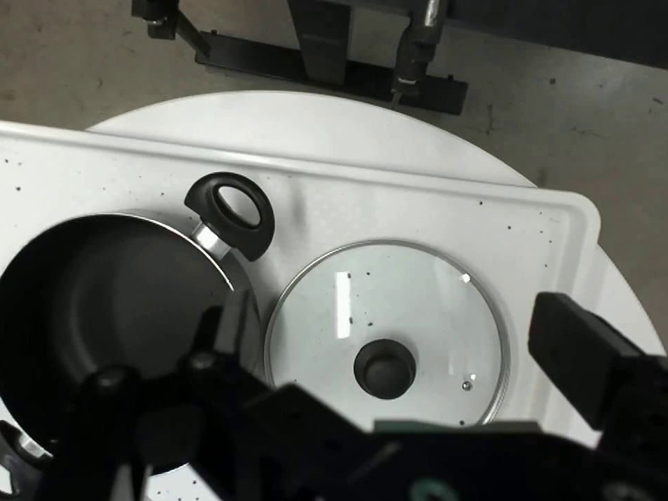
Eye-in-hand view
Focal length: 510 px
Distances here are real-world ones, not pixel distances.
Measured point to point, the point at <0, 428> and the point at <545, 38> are 0.575 m apart.
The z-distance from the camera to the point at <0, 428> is 0.476 m.
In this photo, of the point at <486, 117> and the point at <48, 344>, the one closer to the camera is the point at <48, 344>.
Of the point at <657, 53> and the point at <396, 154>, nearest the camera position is the point at <657, 53>.
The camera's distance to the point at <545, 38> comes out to 0.346 m.
